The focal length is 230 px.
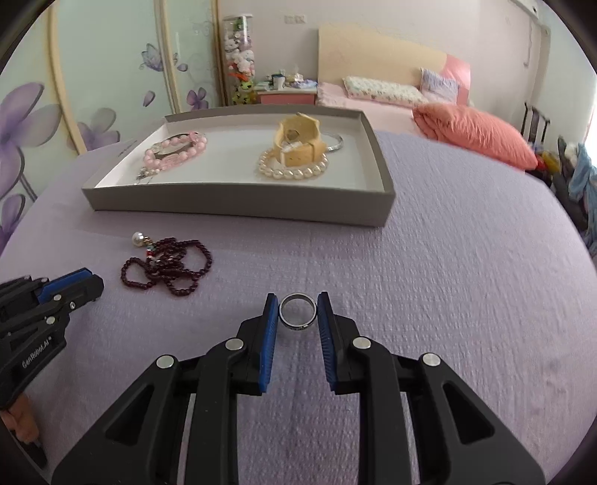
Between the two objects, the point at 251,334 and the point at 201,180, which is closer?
the point at 251,334

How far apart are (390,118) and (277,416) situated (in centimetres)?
146.6

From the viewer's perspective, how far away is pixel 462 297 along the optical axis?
0.13m

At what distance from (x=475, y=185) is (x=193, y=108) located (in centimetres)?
173.8

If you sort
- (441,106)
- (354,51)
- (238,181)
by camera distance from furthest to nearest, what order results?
(354,51) > (441,106) > (238,181)

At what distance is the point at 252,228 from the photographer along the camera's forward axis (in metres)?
0.17

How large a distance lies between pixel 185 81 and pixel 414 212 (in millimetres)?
1673

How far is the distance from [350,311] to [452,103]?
2.27 meters

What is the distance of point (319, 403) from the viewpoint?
0.10 m

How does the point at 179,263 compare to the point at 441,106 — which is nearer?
the point at 179,263

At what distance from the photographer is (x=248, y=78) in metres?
1.57

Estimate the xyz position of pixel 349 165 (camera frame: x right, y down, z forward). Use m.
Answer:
(0.056, -0.082, 0.233)

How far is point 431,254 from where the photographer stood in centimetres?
15.9

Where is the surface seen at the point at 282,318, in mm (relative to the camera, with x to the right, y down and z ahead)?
(-8, 41, 120)

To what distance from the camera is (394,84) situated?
1464 mm

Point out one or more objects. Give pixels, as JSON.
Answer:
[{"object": "silver ring", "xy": [297, 311]}]

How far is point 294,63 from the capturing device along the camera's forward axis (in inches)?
61.76

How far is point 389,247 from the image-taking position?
0.536 feet
